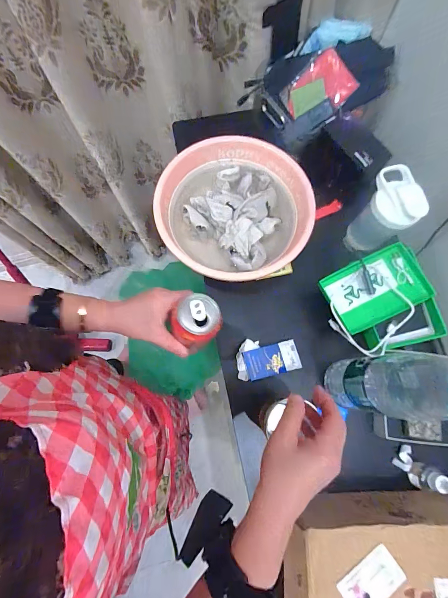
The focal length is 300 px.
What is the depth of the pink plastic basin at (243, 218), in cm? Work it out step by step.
Opposite edges: (152, 209), (316, 209)
True size ≈ 32.0 cm
Size in pixels = 316 - 152 = 164 px
Depth = focal length × true size / size in pixels = 300 × 32.0 / 164 = 58.5 cm
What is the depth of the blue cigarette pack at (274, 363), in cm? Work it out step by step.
Opposite edges: (242, 367), (298, 352)
True size ≈ 10.8 cm
Size in pixels = √((298 - 242)² + (367 - 352)²) = 58 px
Depth = focal length × true size / size in pixels = 300 × 10.8 / 58 = 55.9 cm
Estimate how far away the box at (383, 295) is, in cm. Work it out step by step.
Opposite edges: (332, 311), (420, 267)
True size ≈ 17.4 cm
Size in pixels = √((420 - 332)² + (311 - 267)²) = 98 px
Depth = focal length × true size / size in pixels = 300 × 17.4 / 98 = 53.3 cm
